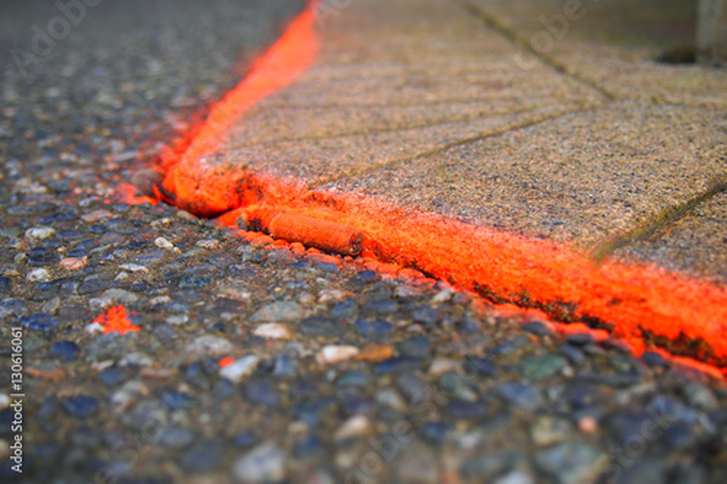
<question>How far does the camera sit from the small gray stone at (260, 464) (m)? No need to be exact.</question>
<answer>0.17</answer>
